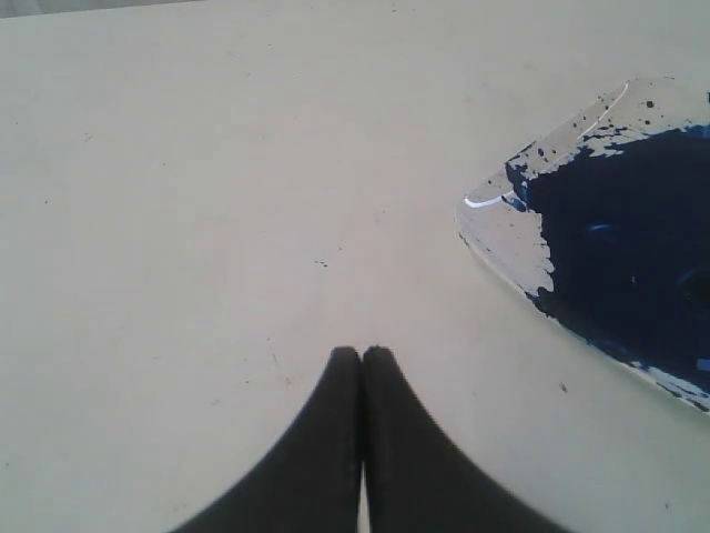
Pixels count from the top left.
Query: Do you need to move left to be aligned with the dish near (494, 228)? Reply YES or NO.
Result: NO
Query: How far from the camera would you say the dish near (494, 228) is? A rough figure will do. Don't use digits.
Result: three hundred nine millimetres
